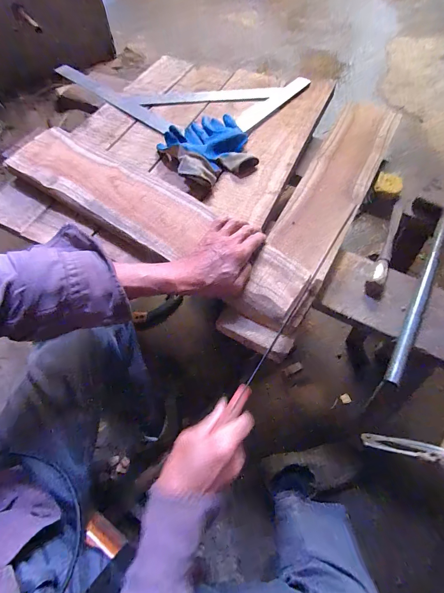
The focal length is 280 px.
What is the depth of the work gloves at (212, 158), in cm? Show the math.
Edges: (172, 168), (246, 133)
Physical span ≈ 17.5 cm
Span in pixels = √((246 − 172)² + (168 − 133)²) = 82 px
Distance = focal length × physical span ÷ span in pixels = 280 × 17.5 ÷ 82 = 59.8 cm
